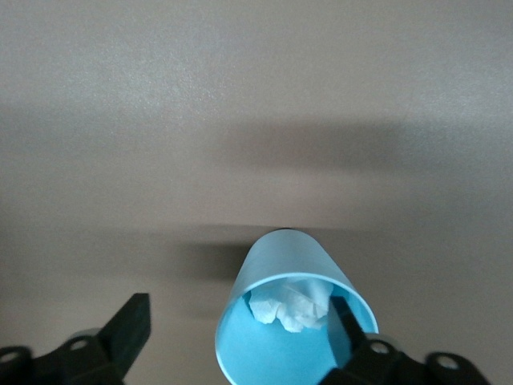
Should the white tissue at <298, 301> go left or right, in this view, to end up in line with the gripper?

Left

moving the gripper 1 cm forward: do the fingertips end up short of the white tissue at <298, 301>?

Yep

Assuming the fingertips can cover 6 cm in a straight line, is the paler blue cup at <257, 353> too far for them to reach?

Nope

